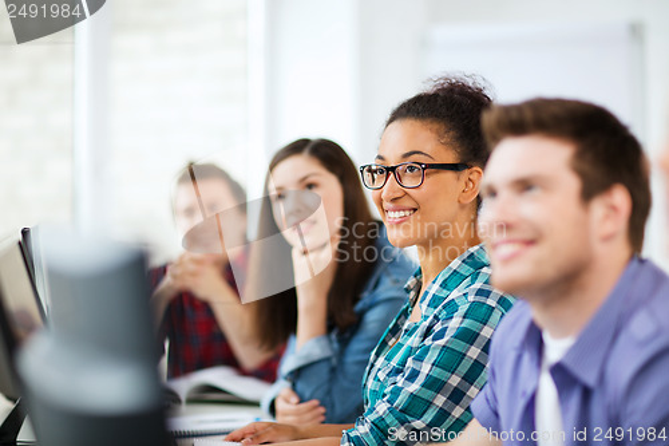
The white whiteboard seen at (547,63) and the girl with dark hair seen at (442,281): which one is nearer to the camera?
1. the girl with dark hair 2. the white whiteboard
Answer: 1. the girl with dark hair
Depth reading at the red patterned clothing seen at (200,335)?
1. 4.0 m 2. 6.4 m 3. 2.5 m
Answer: 3. 2.5 m
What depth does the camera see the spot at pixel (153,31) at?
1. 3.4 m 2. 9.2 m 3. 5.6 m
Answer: 1. 3.4 m
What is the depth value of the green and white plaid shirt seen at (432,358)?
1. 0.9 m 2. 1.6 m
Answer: 2. 1.6 m
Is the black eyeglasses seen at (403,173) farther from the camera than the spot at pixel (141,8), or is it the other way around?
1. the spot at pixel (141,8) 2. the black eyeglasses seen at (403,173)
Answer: 1. the spot at pixel (141,8)
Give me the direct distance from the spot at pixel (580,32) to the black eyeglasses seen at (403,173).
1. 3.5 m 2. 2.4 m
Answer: 2. 2.4 m
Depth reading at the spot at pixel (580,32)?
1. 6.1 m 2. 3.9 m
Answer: 2. 3.9 m
